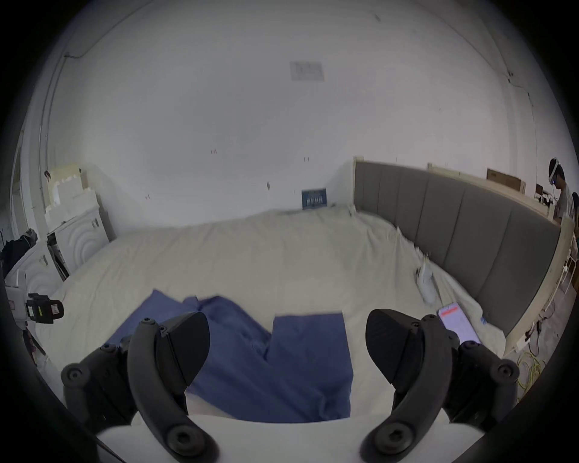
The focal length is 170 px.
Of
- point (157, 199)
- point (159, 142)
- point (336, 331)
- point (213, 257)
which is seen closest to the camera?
point (336, 331)

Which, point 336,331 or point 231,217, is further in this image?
point 231,217

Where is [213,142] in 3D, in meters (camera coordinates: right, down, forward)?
(-0.503, -0.591, 0.958)

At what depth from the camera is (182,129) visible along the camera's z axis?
88.2 cm

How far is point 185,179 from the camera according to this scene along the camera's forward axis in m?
1.03

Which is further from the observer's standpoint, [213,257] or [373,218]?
[373,218]

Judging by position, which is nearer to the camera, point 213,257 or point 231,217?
point 213,257

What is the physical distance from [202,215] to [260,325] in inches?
40.53

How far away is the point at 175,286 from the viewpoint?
49.3 cm

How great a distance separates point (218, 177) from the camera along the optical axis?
105.9 cm

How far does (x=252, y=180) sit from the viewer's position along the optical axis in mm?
1100

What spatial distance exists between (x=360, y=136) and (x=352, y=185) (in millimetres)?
370

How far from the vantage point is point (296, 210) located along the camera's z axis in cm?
113.8

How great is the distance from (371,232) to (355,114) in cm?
88.1

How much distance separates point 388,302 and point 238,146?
1.13 meters

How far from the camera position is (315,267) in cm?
54.6

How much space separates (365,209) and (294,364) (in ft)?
2.92

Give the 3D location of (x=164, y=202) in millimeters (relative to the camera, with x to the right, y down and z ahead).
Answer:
(-952, -223, 1071)

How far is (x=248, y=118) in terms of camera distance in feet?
3.04

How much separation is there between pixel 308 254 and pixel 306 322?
292 mm

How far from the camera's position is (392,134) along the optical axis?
3.404 ft

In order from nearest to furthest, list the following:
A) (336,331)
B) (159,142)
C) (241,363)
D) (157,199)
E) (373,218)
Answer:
1. (241,363)
2. (336,331)
3. (373,218)
4. (159,142)
5. (157,199)

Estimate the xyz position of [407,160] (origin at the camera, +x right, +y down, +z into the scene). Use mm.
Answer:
(979, -595, 1131)
